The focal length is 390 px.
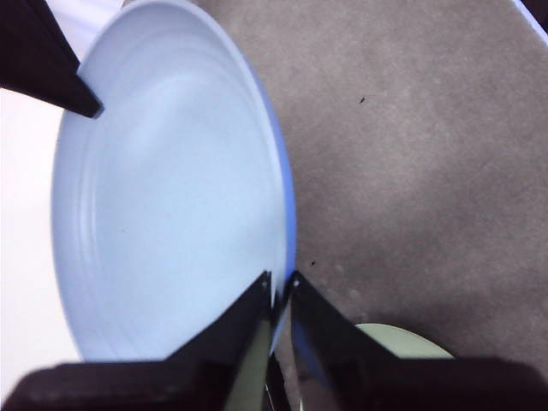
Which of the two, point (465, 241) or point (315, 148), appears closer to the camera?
point (465, 241)

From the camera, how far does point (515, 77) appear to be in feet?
0.862

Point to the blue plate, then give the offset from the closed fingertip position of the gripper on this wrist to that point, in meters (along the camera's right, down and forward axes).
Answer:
(170, 196), offset (-0.055, -0.032, 0.063)

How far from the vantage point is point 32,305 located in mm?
678

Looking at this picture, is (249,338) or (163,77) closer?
(249,338)

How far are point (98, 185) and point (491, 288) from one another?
0.268 metres

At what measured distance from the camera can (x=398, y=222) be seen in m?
0.325

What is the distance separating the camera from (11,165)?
0.761m

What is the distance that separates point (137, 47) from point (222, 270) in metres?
0.110

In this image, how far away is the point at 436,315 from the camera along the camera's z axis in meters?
0.304

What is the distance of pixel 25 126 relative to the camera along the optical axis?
812mm

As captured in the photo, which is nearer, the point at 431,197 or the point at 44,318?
the point at 431,197

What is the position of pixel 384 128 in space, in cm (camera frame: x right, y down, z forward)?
(8.9, -6.7, 33.3)

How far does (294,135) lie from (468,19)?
187mm

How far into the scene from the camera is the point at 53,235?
23.5 cm

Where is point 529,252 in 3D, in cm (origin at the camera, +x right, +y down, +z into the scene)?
(16.5, 3.1, 25.9)

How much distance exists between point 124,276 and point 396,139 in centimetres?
23.4

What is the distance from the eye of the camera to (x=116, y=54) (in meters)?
0.188

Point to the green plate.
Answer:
(402, 338)
